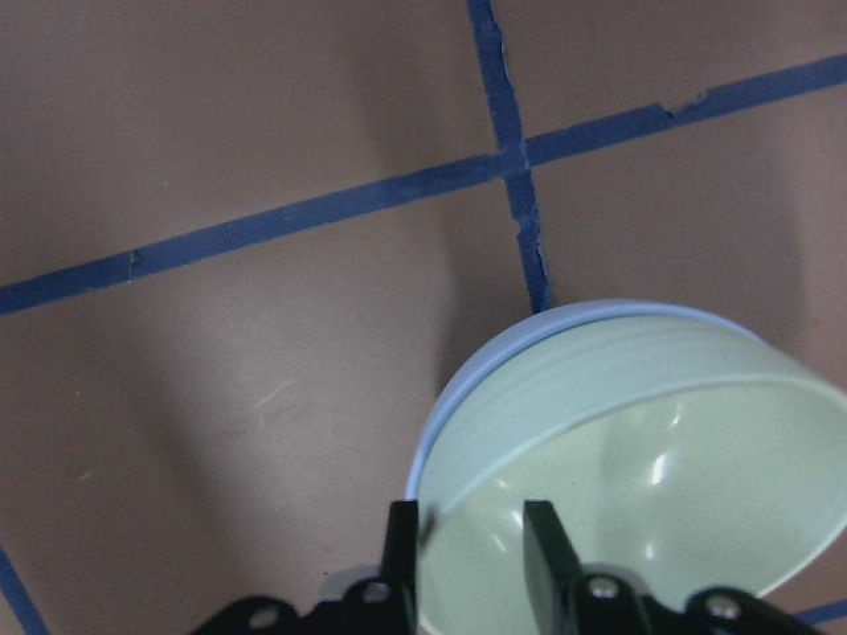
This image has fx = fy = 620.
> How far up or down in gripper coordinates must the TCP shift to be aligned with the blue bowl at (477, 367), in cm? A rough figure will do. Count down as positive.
-4
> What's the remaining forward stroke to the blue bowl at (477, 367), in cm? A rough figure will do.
3
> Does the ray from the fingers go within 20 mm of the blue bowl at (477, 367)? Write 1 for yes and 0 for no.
0
